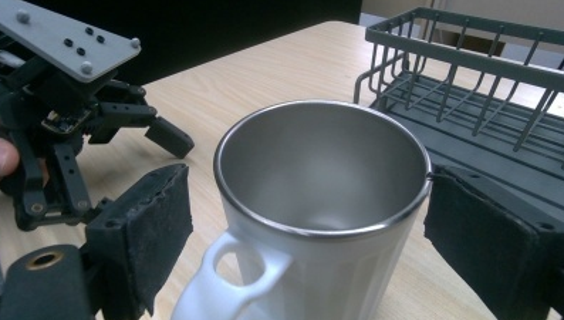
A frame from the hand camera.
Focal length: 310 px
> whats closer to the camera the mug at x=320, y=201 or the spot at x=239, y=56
The mug at x=320, y=201
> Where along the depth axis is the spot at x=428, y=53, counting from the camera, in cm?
Approx. 22.1 centimetres
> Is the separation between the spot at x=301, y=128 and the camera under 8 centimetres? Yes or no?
No
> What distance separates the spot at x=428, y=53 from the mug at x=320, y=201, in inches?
Approx. 5.3 inches
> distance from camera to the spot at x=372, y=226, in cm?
Approx. 9.8 centimetres
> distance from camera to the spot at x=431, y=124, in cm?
Approx. 27.6 centimetres
